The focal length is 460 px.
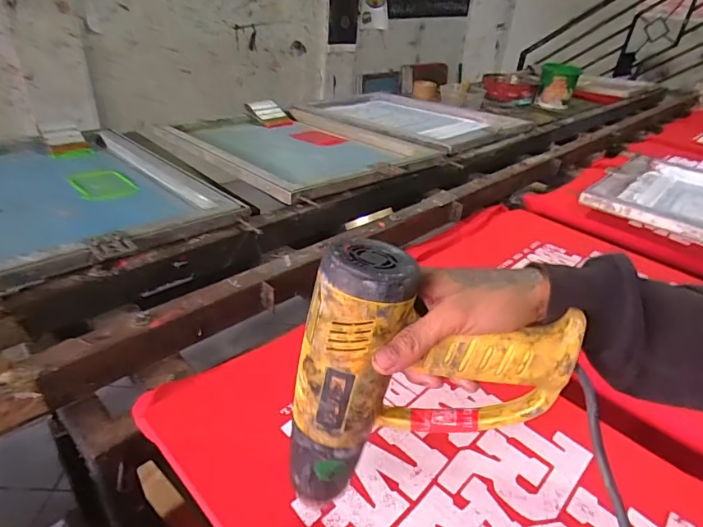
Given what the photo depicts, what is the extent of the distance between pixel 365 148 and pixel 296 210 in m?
0.41

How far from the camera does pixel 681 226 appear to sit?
875 mm

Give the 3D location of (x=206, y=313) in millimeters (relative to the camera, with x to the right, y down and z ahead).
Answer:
(-194, 66, 614)

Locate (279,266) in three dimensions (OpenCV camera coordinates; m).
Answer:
(-0.109, 0.004, 0.695)

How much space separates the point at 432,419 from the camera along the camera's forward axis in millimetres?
361

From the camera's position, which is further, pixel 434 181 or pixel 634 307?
pixel 434 181

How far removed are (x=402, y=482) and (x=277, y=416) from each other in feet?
0.51

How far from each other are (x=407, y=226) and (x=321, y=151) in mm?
392

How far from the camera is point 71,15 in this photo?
1933 mm

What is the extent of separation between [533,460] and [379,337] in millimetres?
308

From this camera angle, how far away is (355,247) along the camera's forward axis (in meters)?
0.34

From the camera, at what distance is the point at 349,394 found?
0.33 meters

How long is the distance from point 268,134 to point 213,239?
59.7cm

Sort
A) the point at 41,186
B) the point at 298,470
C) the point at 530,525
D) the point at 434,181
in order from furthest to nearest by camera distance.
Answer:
the point at 434,181 → the point at 41,186 → the point at 530,525 → the point at 298,470

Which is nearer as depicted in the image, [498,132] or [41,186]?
[41,186]

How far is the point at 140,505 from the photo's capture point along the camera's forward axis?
56.2 cm

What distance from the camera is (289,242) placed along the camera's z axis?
886 mm

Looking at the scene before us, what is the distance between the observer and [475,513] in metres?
0.45

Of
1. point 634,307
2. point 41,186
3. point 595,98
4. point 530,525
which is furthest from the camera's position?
point 595,98

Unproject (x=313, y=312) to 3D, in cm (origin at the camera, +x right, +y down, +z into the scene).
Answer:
(-2.7, 3.5, 32.7)

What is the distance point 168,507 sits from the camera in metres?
0.68

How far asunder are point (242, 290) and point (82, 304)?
8.54 inches

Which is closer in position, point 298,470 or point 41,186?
point 298,470
